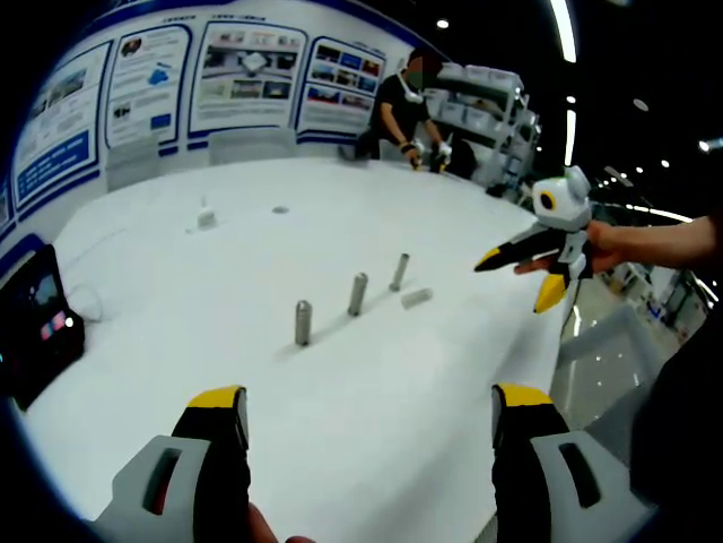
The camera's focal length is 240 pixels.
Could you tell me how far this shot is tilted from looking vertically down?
about 56 degrees
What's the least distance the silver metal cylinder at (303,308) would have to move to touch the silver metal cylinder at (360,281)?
about 2.6 inches
